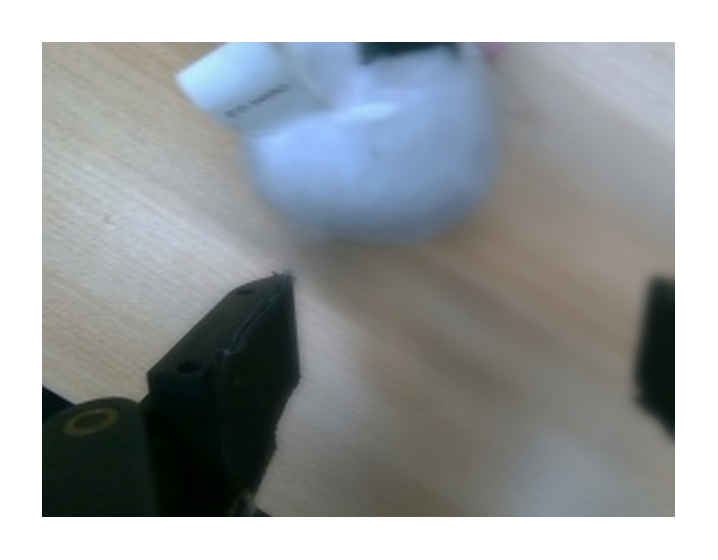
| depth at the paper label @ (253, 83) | 8.1 cm |
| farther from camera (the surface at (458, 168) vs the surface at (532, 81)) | the surface at (532, 81) |
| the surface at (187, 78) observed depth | 8.2 cm |
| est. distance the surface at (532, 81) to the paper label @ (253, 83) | 8.2 cm |
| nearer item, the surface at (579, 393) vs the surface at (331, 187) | the surface at (331, 187) |
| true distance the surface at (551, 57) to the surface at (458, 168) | 6.2 cm |
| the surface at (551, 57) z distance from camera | 12.9 cm |
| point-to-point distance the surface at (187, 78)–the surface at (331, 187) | 2.7 cm |
